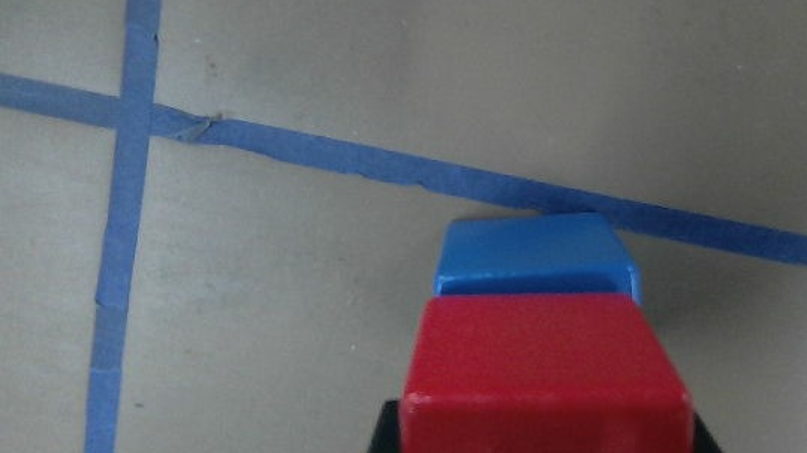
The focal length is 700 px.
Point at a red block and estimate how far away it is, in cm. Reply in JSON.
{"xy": [547, 408], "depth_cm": 12.0}
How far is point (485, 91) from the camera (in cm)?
20.6
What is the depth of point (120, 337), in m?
0.223
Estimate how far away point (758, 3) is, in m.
0.200
